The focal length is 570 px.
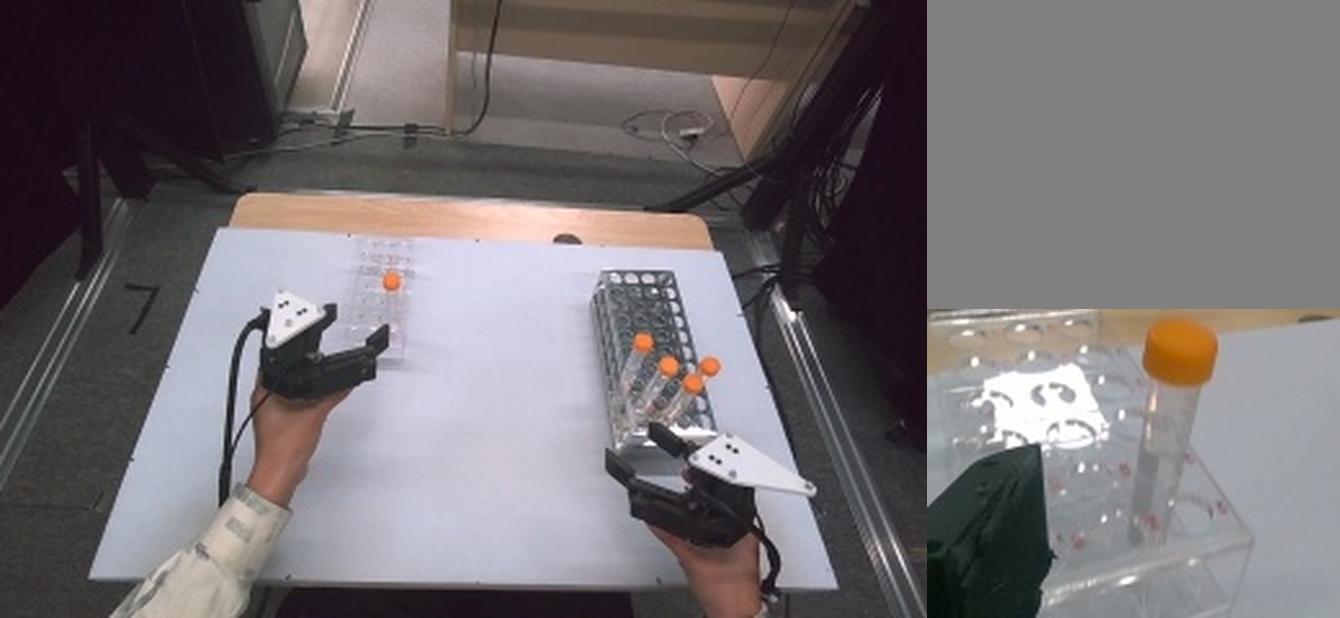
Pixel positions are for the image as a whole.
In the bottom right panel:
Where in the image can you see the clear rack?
[1086, 551]

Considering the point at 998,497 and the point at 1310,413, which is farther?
the point at 1310,413

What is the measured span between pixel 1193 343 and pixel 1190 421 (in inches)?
1.03

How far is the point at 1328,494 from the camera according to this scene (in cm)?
29.3

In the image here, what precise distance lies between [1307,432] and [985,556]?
287 mm

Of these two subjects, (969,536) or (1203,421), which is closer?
(969,536)

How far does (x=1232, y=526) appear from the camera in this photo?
176mm

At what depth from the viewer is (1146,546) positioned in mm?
166

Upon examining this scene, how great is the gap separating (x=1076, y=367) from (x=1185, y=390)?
3.38 inches

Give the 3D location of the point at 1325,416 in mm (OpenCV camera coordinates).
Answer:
(121, -29, 345)

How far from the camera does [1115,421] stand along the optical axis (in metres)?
0.212

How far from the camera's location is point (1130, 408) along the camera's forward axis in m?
0.220

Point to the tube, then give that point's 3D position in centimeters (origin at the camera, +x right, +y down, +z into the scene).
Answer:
(1169,435), at (1.2, -0.9, 17.5)

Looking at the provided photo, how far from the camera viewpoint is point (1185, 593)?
0.191 metres

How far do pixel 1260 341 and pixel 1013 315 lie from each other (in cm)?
20.9

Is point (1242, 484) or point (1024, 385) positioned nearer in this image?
point (1024, 385)

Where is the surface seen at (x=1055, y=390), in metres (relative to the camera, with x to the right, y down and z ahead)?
(-0.030, -0.028, 0.226)

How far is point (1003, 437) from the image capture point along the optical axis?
20.9cm

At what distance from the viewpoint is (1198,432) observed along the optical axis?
12.66 inches
